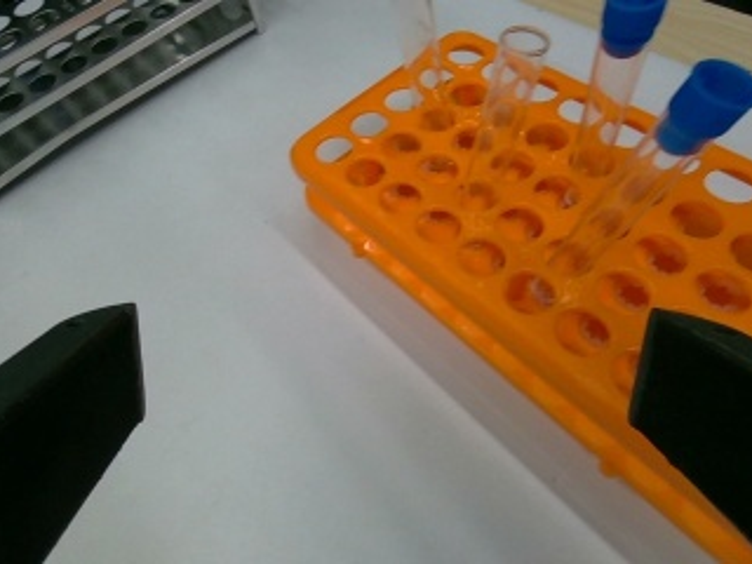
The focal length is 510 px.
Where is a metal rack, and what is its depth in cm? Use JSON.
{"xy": [3, 102], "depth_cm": 32.1}
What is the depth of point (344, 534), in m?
0.197
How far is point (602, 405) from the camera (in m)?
0.162
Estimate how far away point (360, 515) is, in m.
0.199
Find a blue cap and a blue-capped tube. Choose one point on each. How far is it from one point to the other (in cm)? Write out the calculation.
Blue cap: at (720, 92), depth ≈ 12.2 cm
Blue-capped tube: at (605, 102), depth ≈ 17.2 cm
Offset across the image ≈ 1.6 cm
Depth offset = 17.2 - 12.2 = 5.0 cm
Distance = √(offset across the image² + depth offset²) = √(1.6² + 5.0²) = 5.2 cm
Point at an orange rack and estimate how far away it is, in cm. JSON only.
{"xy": [722, 257], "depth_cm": 18.0}
